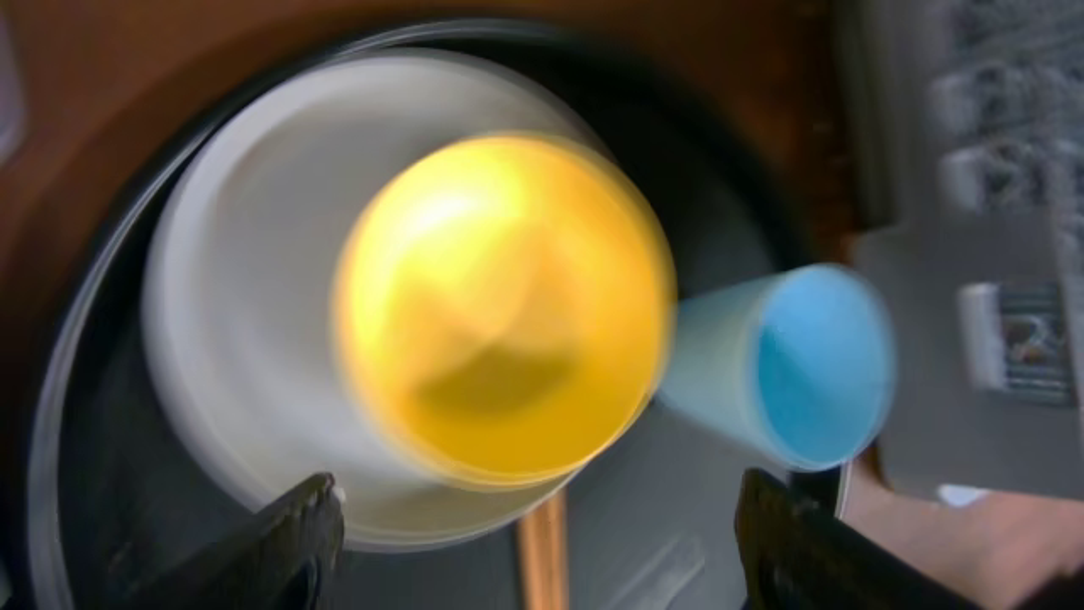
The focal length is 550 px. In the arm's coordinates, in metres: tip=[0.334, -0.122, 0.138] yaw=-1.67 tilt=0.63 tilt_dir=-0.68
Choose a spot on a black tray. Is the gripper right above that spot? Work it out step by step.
Black tray: at (126, 505)
Where the gripper would land: (418, 411)
Error right in the image: about -0.098 m
Error up in the image: about -0.033 m
Image right, in the arm's axes = (cos(yaw), sin(yaw)) = (cos(-1.67), sin(-1.67)) = (-0.099, -0.995)
Image up, in the arm's axes = (-sin(yaw), cos(yaw)) = (0.995, -0.099)
Move = error right * image right + error up * image up = -0.098 * (-0.099, -0.995) + (-0.033) * (0.995, -0.099) = (-0.023, 0.101) m
Target = tip + move = (0.334, -0.122) + (-0.023, 0.101) = (0.311, -0.021) m
Length of the move = sqrt((-0.023)^2 + 0.101^2) = 0.104 m
Lined up (within 0.02 m)? 0.104 >= 0.02, so no
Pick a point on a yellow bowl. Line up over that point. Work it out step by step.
Yellow bowl: at (502, 290)
Where the gripper would land: (418, 411)
Error right in the image: about 0.036 m
Error up in the image: about 0.048 m
Image right, in the arm's axes = (cos(yaw), sin(yaw)) = (cos(-1.67), sin(-1.67)) = (-0.099, -0.995)
Image up, in the arm's axes = (-sin(yaw), cos(yaw)) = (0.995, -0.099)
Move = error right * image right + error up * image up = 0.036 * (-0.099, -0.995) + 0.048 * (0.995, -0.099) = (0.044, -0.041) m
Target = tip + move = (0.334, -0.122) + (0.044, -0.041) = (0.378, -0.163) m
Length of the move = sqrt(0.044^2 + (-0.041)^2) = 0.060 m
Lined up already (within 0.02 m)? 0.060 >= 0.02, so no
